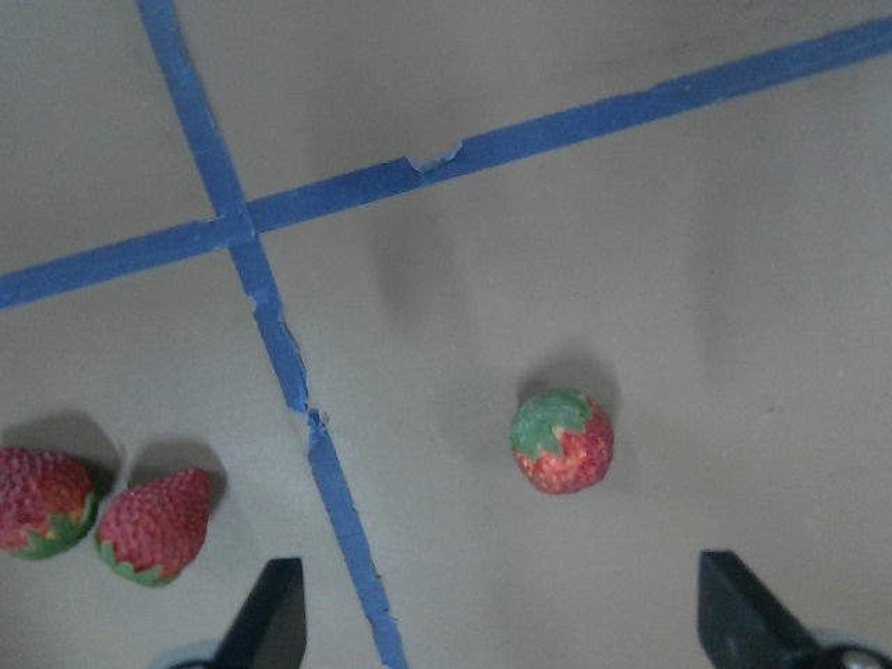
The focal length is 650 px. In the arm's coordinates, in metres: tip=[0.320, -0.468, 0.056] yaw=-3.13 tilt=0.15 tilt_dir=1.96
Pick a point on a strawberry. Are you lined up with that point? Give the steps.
Strawberry: pixel (562, 432)
Spot straight below the gripper: (475, 461)
Error right in the picture: about 0.023 m
Error up in the picture: about 0.021 m
Picture right, in the arm's axes = (cos(yaw), sin(yaw)) = (cos(-3.13), sin(-3.13)) = (-1.000, -0.012)
Picture up, in the arm's axes = (-sin(yaw), cos(yaw)) = (0.012, -1.000)
Move = error right * picture right + error up * picture up = 0.023 * (-1.000, -0.012) + 0.021 * (0.012, -1.000) = (-0.023, -0.021) m
New position = tip + move = (0.320, -0.468) + (-0.023, -0.021) = (0.297, -0.489) m
Distance to move = sqrt((-0.023)^2 + (-0.021)^2) = 0.031 m
Lined up (within 0.02 m)? 0.031 >= 0.02, so no
